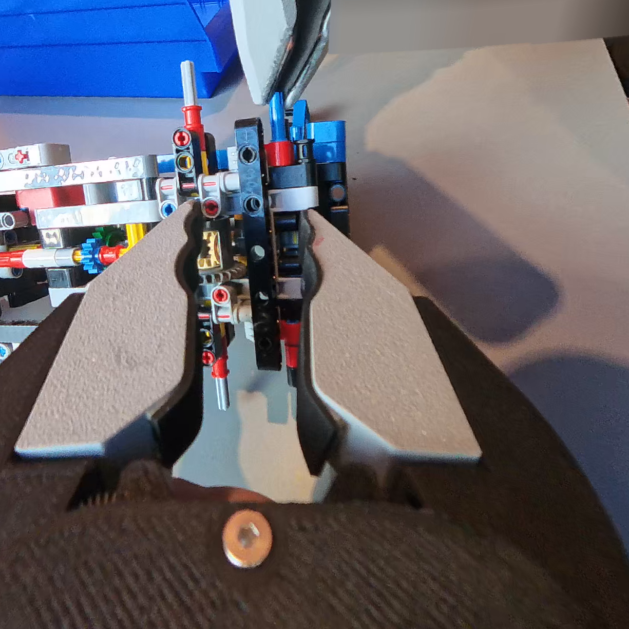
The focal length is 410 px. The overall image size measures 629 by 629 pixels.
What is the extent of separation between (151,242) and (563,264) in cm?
18.9

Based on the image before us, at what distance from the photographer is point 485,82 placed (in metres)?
0.287

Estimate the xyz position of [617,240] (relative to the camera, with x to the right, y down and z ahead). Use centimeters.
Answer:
(13.9, -3.8, 21.5)

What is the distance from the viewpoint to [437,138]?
262 mm

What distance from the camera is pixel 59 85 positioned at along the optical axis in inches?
12.52

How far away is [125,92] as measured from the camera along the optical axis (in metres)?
0.313

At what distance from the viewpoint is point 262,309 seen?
5.63 inches

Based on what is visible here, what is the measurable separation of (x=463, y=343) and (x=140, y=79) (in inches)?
13.22

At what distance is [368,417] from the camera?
0.240 feet

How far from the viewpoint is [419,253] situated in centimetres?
21.8

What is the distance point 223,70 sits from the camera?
1.008 ft

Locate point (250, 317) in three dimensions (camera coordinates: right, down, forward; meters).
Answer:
(-0.024, 0.000, 0.147)

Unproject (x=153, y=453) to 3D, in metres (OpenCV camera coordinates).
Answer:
(-0.027, 0.023, 0.070)

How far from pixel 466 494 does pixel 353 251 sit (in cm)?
6.0

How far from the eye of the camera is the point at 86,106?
1.050 feet

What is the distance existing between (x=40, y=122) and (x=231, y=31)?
0.188 meters
